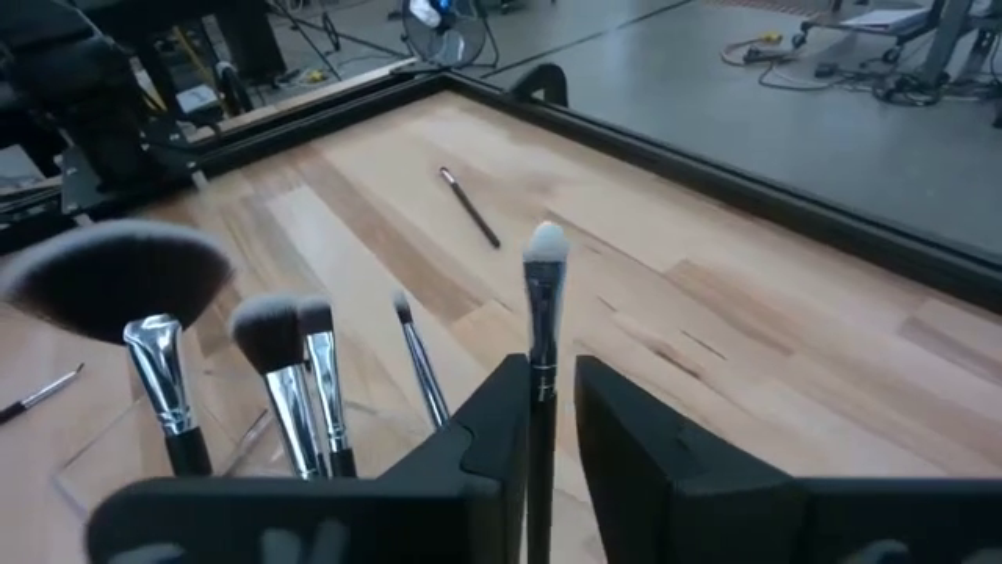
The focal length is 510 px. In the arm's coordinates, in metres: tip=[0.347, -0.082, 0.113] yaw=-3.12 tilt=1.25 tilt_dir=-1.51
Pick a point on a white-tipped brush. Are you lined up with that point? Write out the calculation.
White-tipped brush: pixel (542, 314)
Going straight down, the gripper lands at: (552, 371)
Gap right in the picture ≈ -0.001 m
Gap up in the picture ≈ 0.002 m
Picture right, in the arm's axes = (cos(yaw), sin(yaw)) = (cos(-3.12), sin(-3.12)) = (-1.000, -0.022)
Picture up, in the arm's axes = (-sin(yaw), cos(yaw)) = (0.022, -1.000)
Move = gap right × picture right + gap up × picture up = -0.001 × (-1.000, -0.022) + 0.002 × (0.022, -1.000) = (0.001, -0.002) m
New position = tip + move = (0.347, -0.082) + (0.001, -0.002) = (0.348, -0.084) m
Length of the move = √(0.001² + (-0.002)²) = 0.002 m
Lined up (within 0.02 m)? 0.002 < 0.02, so yes
